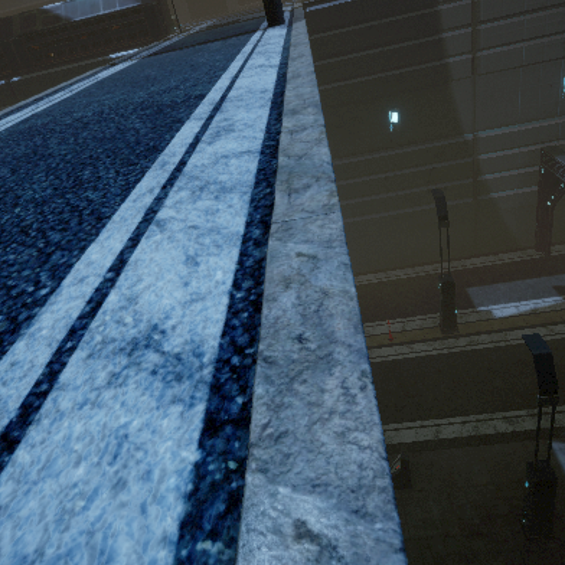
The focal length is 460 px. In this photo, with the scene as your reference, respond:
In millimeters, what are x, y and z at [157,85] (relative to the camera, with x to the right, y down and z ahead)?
(-1662, -2636, 5884)

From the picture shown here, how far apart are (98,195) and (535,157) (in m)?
20.4

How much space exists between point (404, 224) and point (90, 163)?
18.9 metres

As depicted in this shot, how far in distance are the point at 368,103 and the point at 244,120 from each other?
1614 cm

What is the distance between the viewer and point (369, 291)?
21280 mm

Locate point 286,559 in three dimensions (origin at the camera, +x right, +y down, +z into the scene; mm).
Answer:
(5, 443, 794)

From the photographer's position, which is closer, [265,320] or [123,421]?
[123,421]

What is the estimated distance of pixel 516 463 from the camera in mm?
13601

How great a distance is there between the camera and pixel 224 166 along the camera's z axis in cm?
257

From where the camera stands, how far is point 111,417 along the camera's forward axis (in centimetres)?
116

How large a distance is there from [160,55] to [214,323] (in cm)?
1028

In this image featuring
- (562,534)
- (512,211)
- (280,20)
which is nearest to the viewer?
(280,20)

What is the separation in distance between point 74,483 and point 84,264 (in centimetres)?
107

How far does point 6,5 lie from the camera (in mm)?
25671

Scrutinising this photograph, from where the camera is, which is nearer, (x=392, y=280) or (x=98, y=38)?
(x=98, y=38)

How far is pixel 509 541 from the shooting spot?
12.1m

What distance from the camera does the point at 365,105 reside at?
17956 mm

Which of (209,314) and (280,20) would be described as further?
(280,20)

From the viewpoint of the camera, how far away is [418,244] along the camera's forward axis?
70.7ft

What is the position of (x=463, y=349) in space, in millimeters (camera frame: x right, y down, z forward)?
(6627, 2359, 17364)

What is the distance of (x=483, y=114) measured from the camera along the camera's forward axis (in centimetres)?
1804

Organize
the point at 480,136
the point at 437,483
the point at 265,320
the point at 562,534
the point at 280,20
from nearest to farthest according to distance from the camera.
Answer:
the point at 265,320, the point at 280,20, the point at 562,534, the point at 437,483, the point at 480,136

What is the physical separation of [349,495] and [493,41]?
19.6 metres
